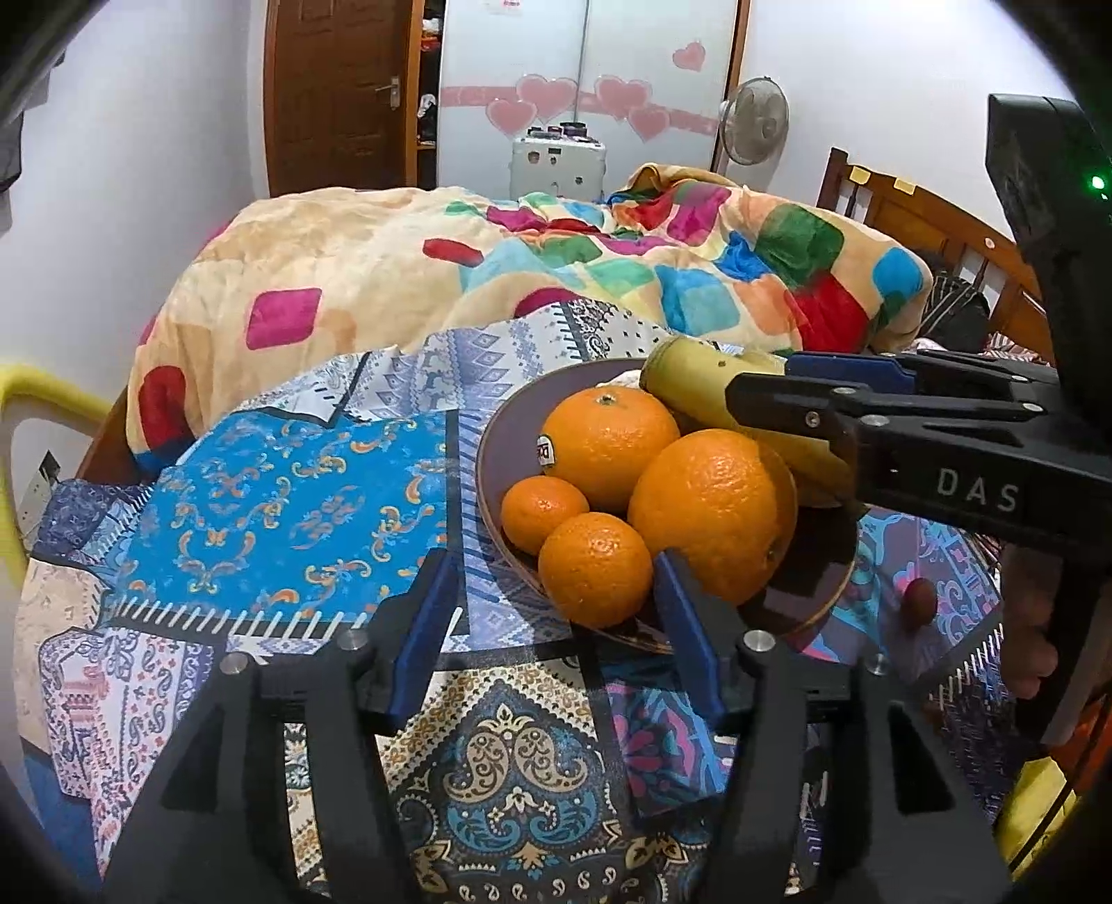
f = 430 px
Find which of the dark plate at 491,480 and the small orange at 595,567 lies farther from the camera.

The dark plate is the farther one.

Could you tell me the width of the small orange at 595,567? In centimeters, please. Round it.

Close to 3 centimeters.

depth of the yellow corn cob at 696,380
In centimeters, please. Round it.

Estimated at 17 centimeters.

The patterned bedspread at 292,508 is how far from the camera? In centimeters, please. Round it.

18 centimeters from the camera.

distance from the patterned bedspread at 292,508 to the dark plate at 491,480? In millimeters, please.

Somewhere around 105 millimeters.

